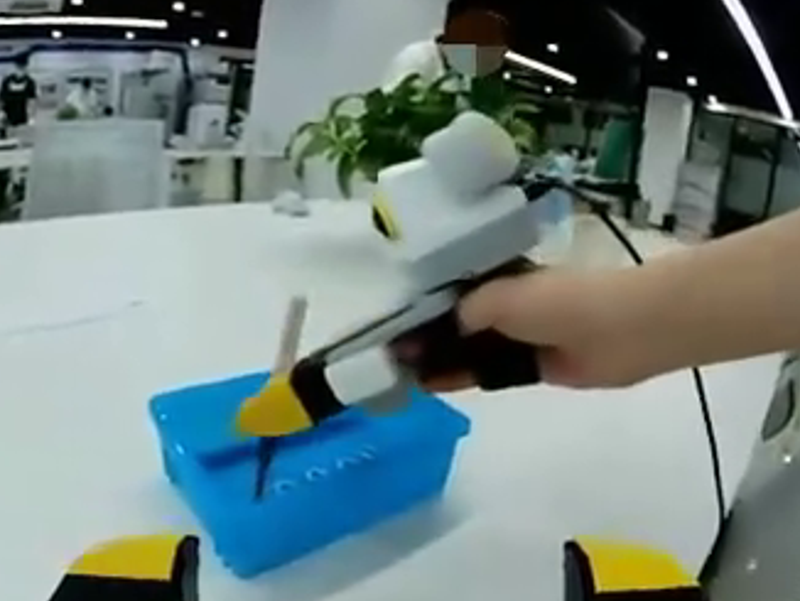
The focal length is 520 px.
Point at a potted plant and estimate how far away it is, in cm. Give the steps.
Position in the image: (366, 131)
Edge pixels: (291, 158), (517, 101)
Size in pixels = √((517 - 291)² + (158 - 101)²) = 233 px
Actual size ≈ 37.7 cm
Distance from the camera = focal length · actual size / size in pixels = 520 · 37.7 / 233 = 84.1 cm
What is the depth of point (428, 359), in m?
0.241
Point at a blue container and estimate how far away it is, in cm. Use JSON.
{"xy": [354, 472], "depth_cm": 25.3}
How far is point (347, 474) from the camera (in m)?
0.249
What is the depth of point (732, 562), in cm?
25.9
